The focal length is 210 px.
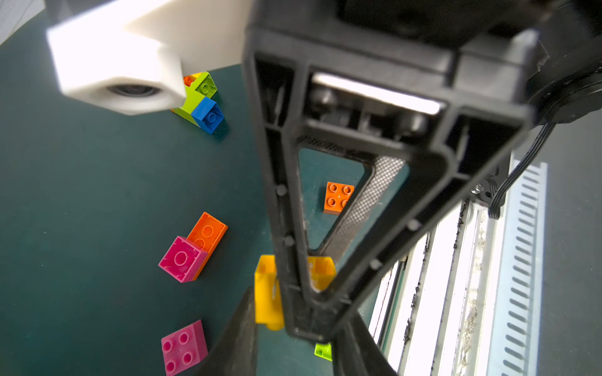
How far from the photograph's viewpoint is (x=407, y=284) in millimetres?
229

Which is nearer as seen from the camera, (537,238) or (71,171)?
(537,238)

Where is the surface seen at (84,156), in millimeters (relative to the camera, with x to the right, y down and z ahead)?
(-293, -33, 288)

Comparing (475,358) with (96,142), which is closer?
(475,358)

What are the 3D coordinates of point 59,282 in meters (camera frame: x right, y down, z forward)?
(-0.269, 0.106, 0.237)

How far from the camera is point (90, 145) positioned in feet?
0.961

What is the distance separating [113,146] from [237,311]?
12.96 inches

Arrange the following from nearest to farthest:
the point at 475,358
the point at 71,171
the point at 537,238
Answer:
the point at 475,358 → the point at 537,238 → the point at 71,171

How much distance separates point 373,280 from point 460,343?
228 millimetres

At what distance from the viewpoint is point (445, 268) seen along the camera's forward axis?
0.232 meters

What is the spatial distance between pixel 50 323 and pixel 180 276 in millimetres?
154

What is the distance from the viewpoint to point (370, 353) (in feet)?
0.197

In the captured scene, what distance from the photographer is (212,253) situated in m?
0.242

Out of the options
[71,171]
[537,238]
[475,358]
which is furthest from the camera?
[71,171]

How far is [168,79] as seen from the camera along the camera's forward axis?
2.49 inches

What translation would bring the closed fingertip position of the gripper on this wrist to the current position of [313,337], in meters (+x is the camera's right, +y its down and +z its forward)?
(0.005, 0.001, -0.020)

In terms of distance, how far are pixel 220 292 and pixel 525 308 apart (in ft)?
1.041

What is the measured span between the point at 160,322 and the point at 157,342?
17 millimetres

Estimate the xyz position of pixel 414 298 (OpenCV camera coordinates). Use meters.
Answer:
(0.126, 0.117, 0.226)

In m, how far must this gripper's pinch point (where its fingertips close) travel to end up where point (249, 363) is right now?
0.028

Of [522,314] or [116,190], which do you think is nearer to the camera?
[522,314]

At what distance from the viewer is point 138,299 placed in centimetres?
22.9

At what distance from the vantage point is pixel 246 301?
0.082 metres

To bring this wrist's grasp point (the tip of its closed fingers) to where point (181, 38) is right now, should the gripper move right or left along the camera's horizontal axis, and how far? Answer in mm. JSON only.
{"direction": "left", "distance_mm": 33}

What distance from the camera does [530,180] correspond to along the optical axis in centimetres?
25.7

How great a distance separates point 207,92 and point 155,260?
0.218 m

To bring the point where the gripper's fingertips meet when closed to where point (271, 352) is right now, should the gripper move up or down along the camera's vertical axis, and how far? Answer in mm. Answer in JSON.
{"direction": "down", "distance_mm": 109}
